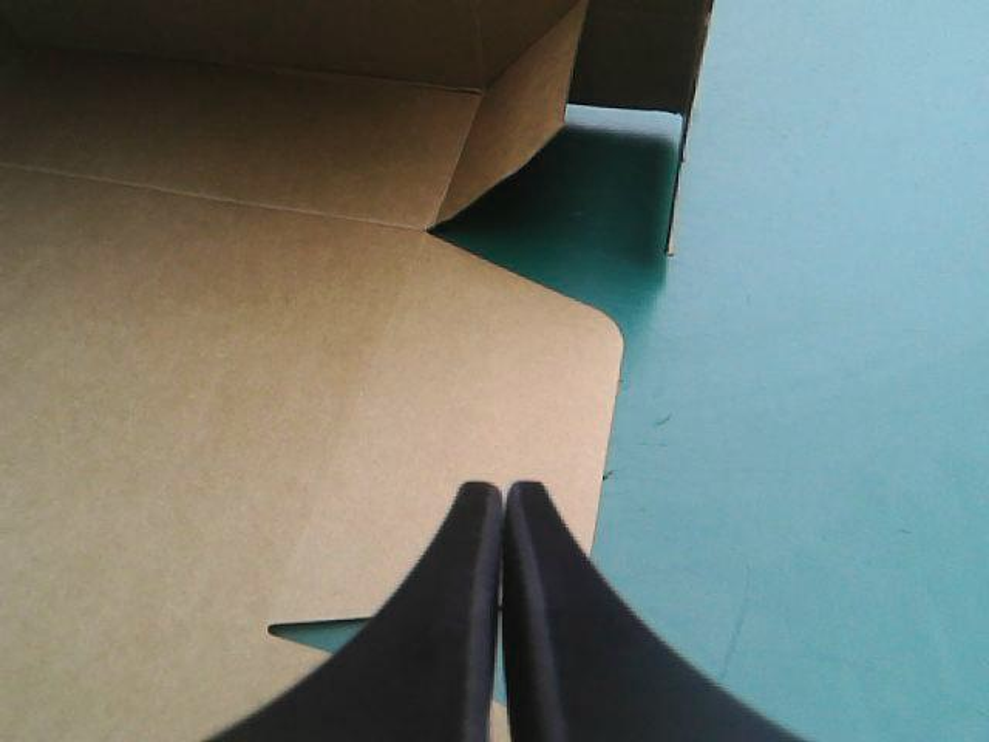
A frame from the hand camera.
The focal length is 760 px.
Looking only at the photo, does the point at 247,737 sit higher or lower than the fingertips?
Lower.
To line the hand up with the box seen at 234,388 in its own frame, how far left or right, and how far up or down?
10.2 cm left; 5.1 cm down.
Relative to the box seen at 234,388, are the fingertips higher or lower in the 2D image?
Lower.
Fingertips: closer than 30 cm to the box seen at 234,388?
Yes.
